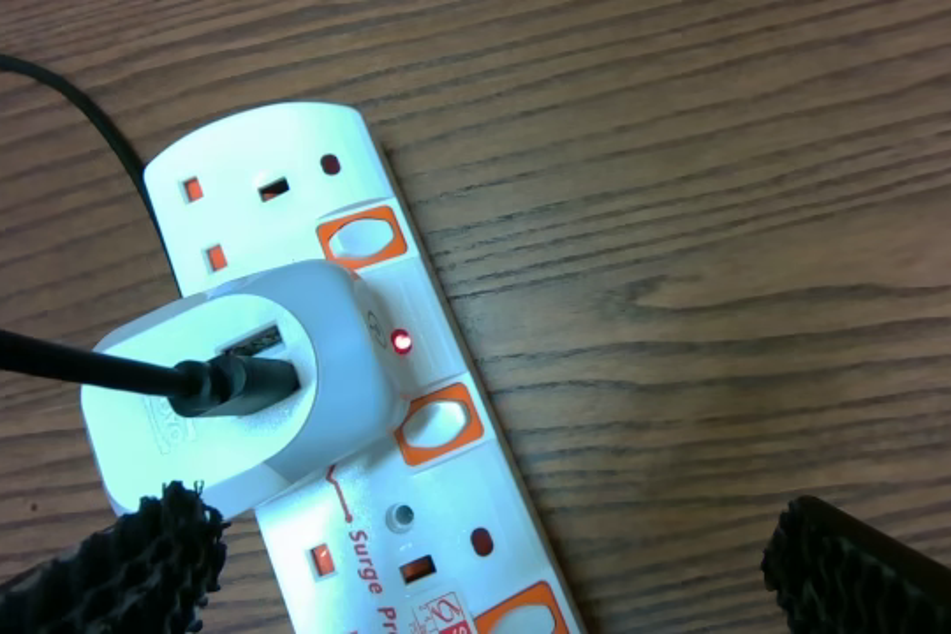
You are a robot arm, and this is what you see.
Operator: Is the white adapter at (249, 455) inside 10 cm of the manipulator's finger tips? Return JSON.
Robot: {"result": true}
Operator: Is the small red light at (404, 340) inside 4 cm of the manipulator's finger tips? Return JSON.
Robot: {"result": false}
